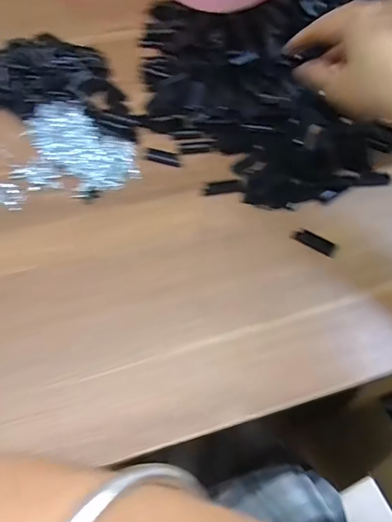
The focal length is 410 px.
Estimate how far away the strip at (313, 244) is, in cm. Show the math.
Edge pixels: (293, 232), (334, 253)
Real size: about 3.8 cm
Size in pixels = sqrt((334 - 293)^2 + (253 - 232)^2) = 46 px
Depth = focal length * real size / size in pixels = 410 * 3.8 / 46 = 33.9 cm
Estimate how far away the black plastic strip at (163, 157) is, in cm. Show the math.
Edge pixels: (145, 155), (181, 163)
Real size: about 3.4 cm
Size in pixels = sqrt((181 - 145)^2 + (163 - 155)^2) = 37 px
Depth = focal length * real size / size in pixels = 410 * 3.4 / 37 = 37.7 cm
